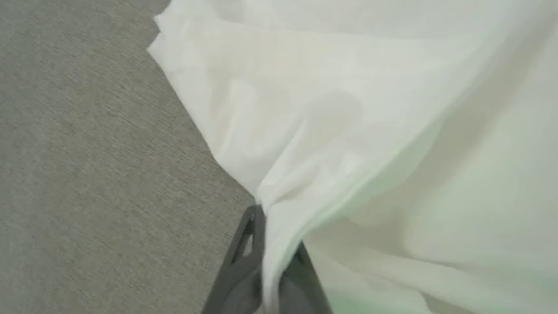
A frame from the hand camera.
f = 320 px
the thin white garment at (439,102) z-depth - 15 centimetres
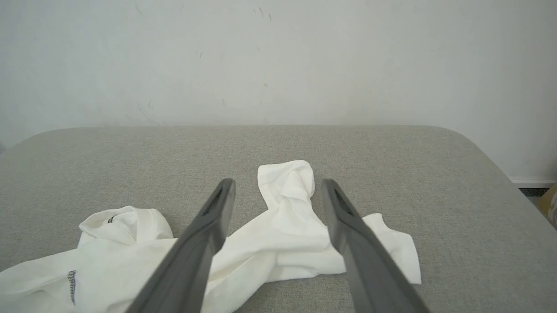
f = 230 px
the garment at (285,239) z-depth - 23 centimetres
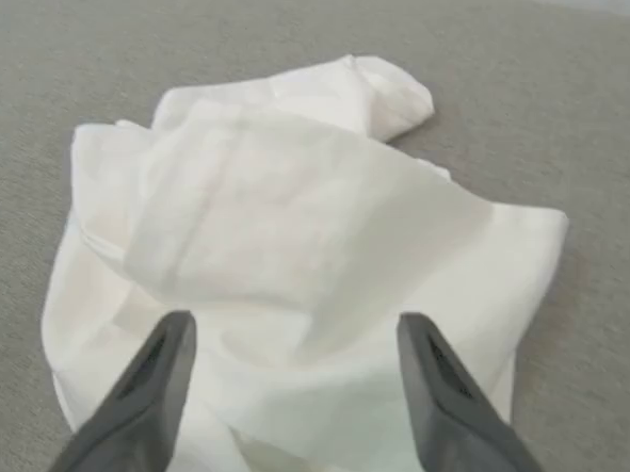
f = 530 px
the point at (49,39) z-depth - 41 centimetres
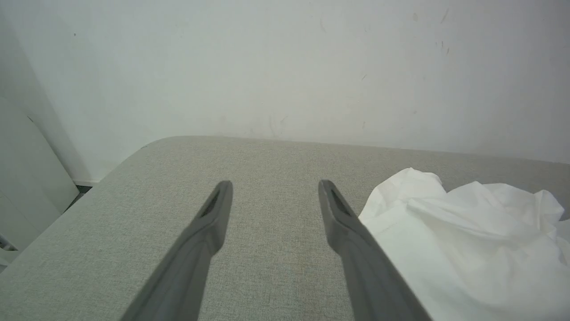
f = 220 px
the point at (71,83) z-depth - 63 centimetres
